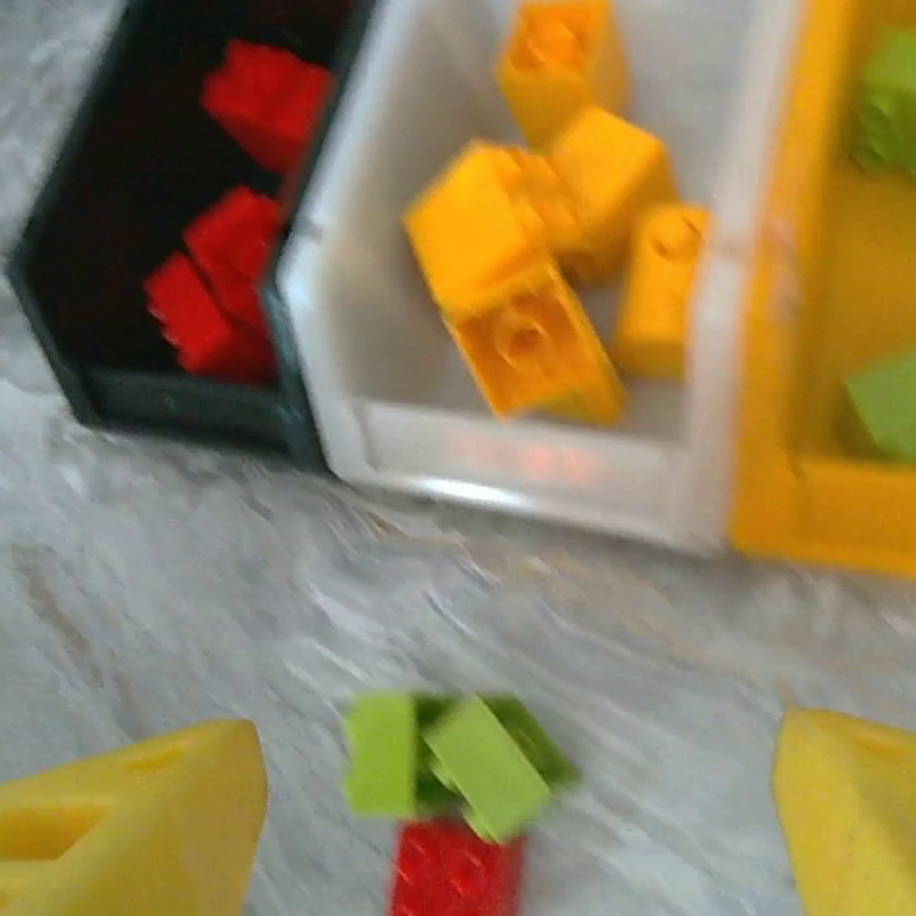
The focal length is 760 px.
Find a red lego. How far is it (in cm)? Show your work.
Position in the image: (458, 882)
Endpoints: (397, 875), (519, 875)
Size in the image = 519 - 397 = 122 px
Physical size ≈ 3.3 cm
Depth = focal length × physical size / size in the image = 760 × 3.3 / 122 = 20.6 cm
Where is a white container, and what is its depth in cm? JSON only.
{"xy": [405, 425], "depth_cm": 21.7}
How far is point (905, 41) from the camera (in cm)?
20.8
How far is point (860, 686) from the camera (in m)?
0.197
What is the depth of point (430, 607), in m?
0.247
